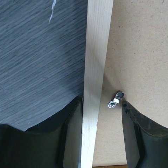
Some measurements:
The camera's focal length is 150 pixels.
pointing line of jaws within 0.03 meters of the small metal clip at column 116, row 100
Yes.

Side offset from my fingertips to the rail at column 97, row 52, in meters?
Left by 0.004 meters.

What distance along the pointing axis separates the jaws from the rail at column 97, row 52, in meters?
0.015 meters.

fingertips to the small metal clip at column 116, row 100, forward component along the approach axis only, in meters?
0.005 meters.

